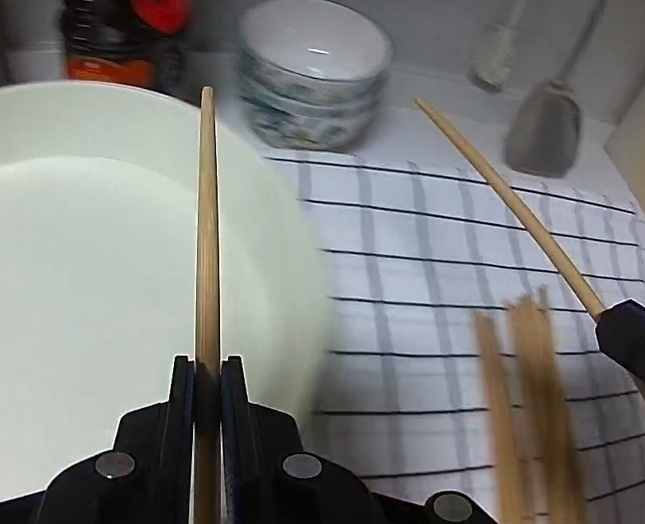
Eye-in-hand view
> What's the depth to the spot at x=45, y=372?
8.4 inches
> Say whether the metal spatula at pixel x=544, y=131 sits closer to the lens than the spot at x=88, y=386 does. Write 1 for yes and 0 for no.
0
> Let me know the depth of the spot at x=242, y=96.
14.0 inches
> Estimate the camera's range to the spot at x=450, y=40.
17.4 inches
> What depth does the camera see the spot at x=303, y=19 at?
14.2 inches
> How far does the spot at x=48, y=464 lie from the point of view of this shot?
7.4 inches
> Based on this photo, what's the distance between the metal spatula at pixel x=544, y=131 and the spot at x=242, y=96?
11.3 inches
